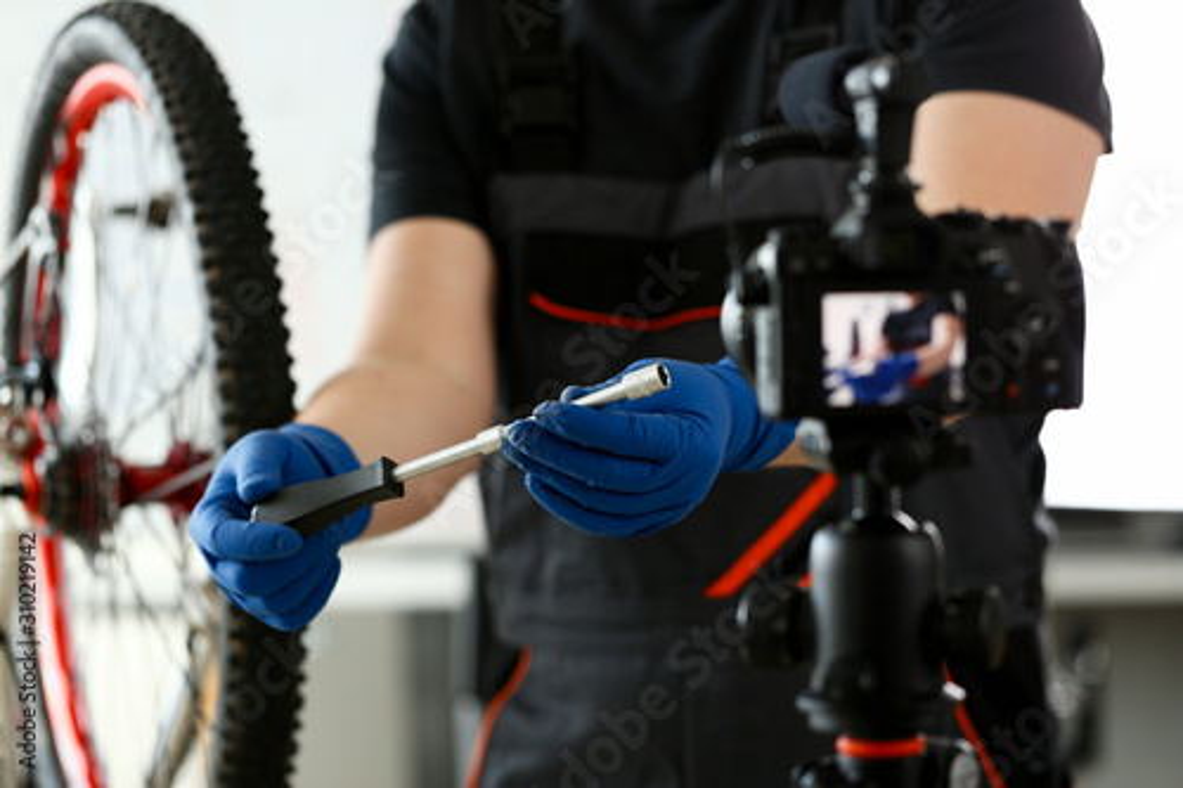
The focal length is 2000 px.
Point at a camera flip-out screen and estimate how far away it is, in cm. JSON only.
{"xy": [893, 349], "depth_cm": 85.2}
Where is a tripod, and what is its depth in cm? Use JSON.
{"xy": [881, 623], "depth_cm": 91.6}
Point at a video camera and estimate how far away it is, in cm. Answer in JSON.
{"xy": [904, 278], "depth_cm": 85.7}
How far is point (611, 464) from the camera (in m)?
0.888
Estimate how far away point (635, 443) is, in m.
0.892
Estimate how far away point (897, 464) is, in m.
0.892
